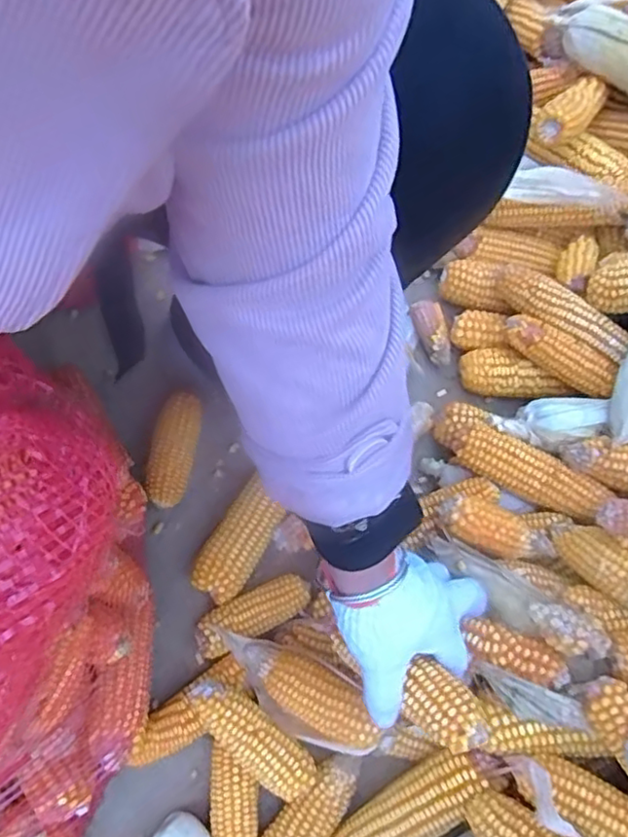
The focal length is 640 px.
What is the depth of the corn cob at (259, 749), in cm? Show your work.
Opposite edges: (192, 686), (307, 791)
Real span ~ 12.9 cm
Span in the image = sqrt((307 - 192)**2 + (791 - 686)**2) = 156 px
Depth = focal length * real span / span in the image = 640 * 12.9 / 156 = 52.9 cm
